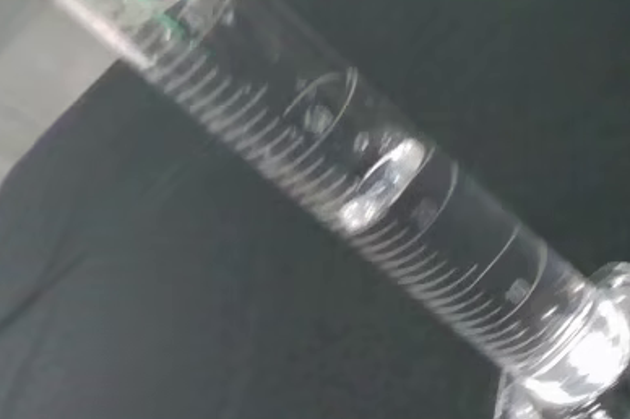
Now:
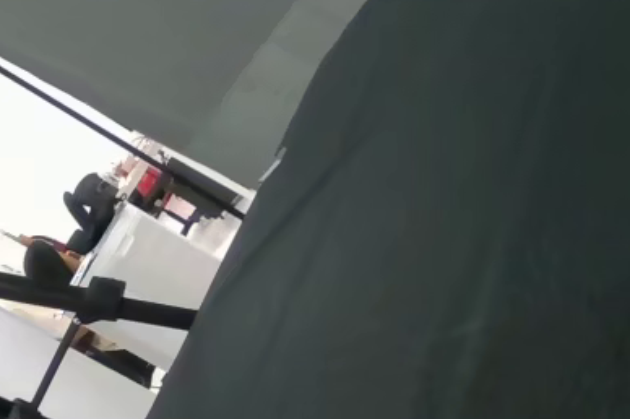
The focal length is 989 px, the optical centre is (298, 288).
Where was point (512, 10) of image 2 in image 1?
[222, 168]
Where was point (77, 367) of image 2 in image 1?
out of view
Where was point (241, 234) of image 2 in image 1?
out of view
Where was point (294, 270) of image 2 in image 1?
[3, 396]
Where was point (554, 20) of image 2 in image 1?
[265, 189]
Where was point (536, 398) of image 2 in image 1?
out of view
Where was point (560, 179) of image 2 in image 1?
[287, 346]
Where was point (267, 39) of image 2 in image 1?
out of view
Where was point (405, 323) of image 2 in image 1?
out of view
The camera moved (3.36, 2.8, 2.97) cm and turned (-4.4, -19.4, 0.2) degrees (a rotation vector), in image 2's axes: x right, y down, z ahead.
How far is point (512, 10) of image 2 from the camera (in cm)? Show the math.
Match in image 1: (222, 168)
Lens distortion: small
With the camera's turn undone = (222, 168) rotated by (4.4, 19.4, -0.2) degrees = (564, 84)
Disparity in y = 84 − 10 = 74 px
Pixels from centre = 84 − 288 = -204 px
Depth = (focal length × move down − pixels from centre × move ahead) ÷ disparity = (989 × 2.8 − (-204) × 2.97) ÷ 74 = (2769.2 − (-605.88)) ÷ 74 = 3375.08 ÷ 74 = 45.6 cm
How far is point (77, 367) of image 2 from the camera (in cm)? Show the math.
Match in image 1: out of view, so can't triangulate
Depth ≈ 260.8 cm
